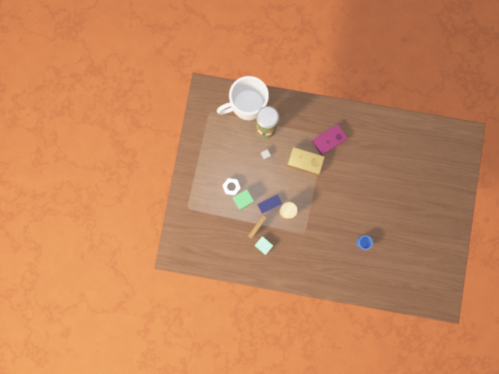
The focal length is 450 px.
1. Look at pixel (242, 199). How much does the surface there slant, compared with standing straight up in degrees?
90
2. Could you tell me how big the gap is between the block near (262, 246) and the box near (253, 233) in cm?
2
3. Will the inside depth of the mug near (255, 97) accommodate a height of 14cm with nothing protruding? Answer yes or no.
no
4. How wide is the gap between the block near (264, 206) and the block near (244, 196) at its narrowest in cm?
1
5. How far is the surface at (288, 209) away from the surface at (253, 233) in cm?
10
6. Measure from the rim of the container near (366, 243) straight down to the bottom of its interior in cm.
3
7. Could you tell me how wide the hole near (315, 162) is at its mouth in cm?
2
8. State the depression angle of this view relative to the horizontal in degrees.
85
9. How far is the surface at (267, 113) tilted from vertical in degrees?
90
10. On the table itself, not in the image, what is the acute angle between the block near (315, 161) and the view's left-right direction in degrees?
17
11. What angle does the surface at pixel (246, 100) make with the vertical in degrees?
90
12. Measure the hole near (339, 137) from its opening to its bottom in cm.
1
